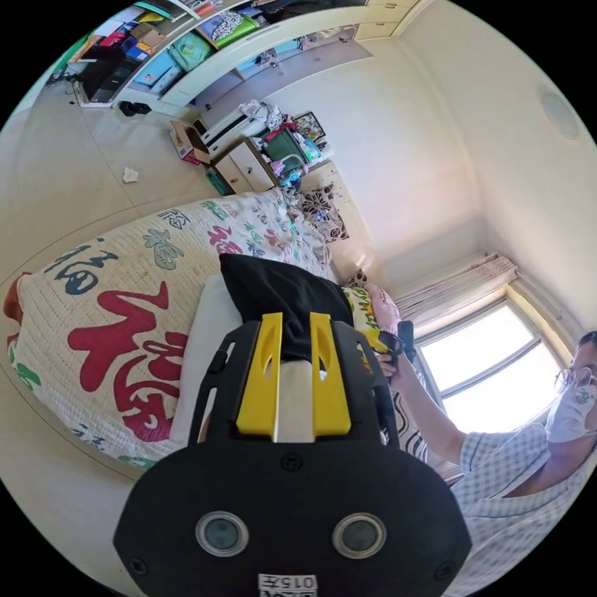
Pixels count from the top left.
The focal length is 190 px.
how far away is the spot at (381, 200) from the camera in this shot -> 2.551 meters
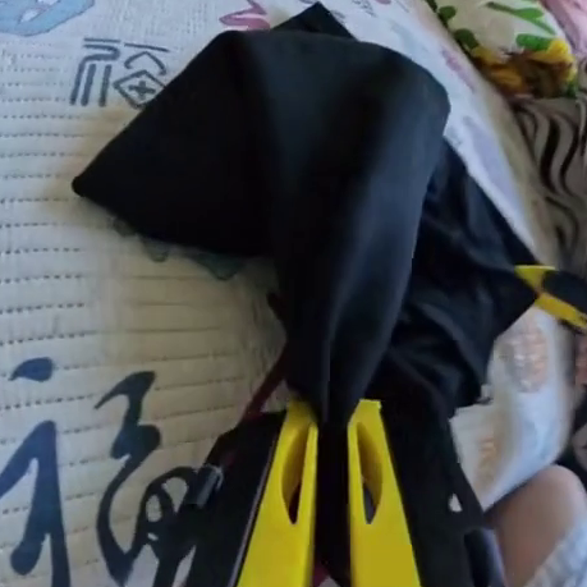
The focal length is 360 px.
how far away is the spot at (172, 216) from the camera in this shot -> 0.217 meters
